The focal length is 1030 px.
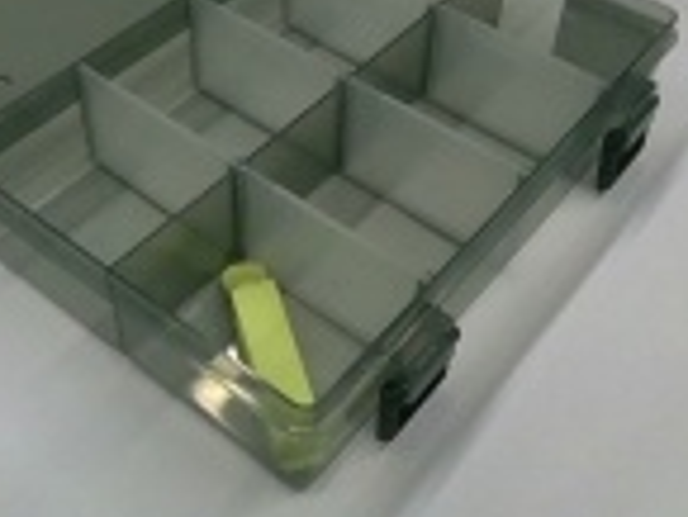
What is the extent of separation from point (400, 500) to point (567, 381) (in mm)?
60

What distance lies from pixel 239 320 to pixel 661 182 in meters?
0.15

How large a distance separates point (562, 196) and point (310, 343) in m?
0.10

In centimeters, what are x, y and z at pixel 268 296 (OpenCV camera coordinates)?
(-2.1, 1.0, 28.9)

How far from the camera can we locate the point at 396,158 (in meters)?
0.31

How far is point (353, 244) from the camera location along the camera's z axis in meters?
0.27

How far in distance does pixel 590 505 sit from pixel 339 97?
0.438 feet

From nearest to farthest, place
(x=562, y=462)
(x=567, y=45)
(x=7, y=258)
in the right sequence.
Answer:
(x=562, y=462) → (x=7, y=258) → (x=567, y=45)

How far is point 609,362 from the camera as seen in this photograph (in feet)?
0.97

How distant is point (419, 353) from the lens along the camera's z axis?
0.26 metres

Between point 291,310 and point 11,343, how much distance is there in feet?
0.26

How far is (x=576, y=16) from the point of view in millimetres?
357

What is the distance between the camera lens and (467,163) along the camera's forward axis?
296 mm

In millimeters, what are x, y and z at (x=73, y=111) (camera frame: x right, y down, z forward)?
(-84, -46, 315)

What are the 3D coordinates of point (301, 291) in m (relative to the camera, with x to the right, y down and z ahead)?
(-0.012, 0.009, 0.299)

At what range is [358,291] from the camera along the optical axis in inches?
11.01

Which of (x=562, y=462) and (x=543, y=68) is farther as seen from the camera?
(x=543, y=68)

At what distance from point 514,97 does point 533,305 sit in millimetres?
72

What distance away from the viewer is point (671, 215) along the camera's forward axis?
1.094 ft

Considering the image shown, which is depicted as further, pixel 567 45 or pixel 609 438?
pixel 567 45

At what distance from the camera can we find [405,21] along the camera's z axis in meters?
0.35

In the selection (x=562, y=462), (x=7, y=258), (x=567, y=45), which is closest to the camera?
(x=562, y=462)
